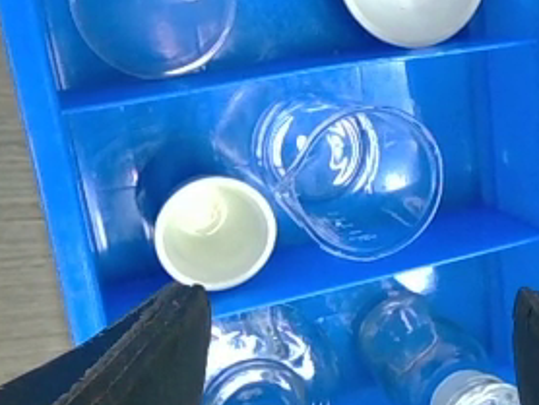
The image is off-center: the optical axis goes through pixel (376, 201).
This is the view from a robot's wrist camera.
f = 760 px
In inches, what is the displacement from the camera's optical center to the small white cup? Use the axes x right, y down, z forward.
(-2.4, 0.4, 11.5)
